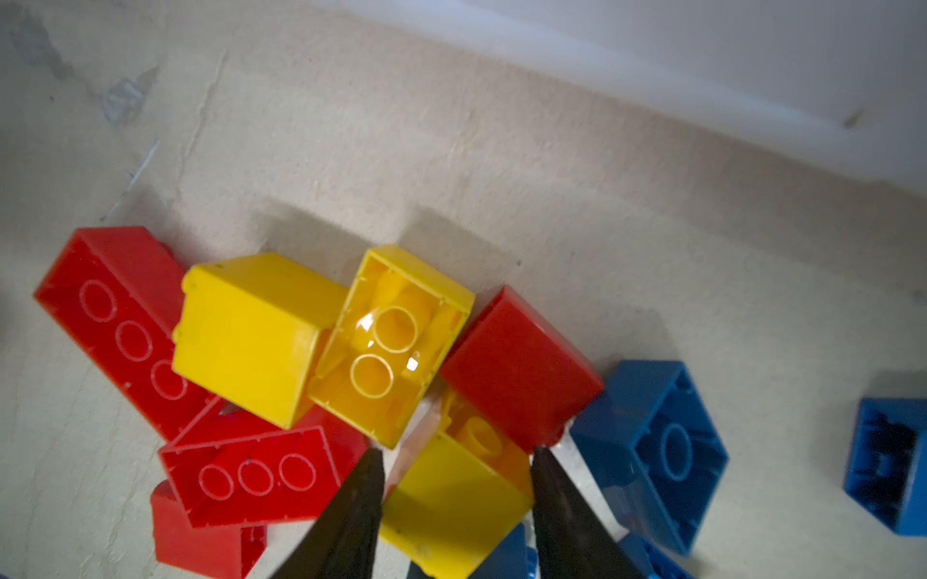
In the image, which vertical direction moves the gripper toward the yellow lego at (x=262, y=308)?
Up.
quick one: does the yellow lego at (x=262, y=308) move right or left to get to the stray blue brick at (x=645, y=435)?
Right.
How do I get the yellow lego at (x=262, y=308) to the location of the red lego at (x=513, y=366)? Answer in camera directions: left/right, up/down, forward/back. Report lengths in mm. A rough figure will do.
Right 69 mm; down 17 mm; forward 10 mm.
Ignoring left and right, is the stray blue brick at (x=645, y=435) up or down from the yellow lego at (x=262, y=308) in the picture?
Down.
